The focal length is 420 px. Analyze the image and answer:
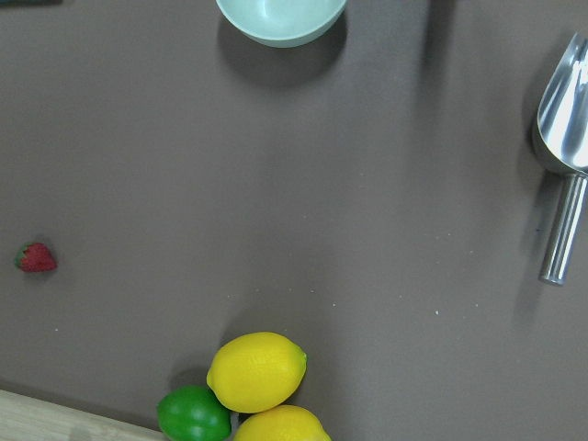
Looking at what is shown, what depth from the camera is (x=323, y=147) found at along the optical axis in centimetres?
42.8

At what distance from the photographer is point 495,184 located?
406 mm

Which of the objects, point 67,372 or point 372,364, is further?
point 67,372

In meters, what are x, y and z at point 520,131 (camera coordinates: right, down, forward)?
(0.216, -0.084, 0.406)

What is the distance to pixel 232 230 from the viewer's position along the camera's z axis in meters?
0.434

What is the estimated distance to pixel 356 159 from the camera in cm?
42.4

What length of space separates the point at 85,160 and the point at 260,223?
0.205 m

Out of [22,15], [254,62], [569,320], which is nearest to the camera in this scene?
[569,320]

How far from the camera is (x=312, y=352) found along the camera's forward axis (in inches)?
16.35

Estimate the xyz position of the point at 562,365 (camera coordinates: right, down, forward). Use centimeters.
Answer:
(24.5, 13.4, 38.7)

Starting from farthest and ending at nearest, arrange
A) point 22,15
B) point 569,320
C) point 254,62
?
point 22,15, point 254,62, point 569,320

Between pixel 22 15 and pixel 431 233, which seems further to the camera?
pixel 22 15

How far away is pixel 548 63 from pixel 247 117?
29.8 centimetres

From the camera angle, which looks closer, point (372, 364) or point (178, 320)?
point (372, 364)

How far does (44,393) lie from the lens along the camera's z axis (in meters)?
0.447

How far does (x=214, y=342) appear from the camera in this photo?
42.9cm

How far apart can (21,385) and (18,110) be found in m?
0.301

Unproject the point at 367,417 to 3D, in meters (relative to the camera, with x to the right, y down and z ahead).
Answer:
(0.069, 0.189, 0.405)

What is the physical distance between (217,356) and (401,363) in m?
0.174

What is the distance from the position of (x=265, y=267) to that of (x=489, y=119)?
261mm

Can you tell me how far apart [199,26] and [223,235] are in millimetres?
226

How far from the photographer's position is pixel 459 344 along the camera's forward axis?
15.73 inches

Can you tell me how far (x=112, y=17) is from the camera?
0.468 meters
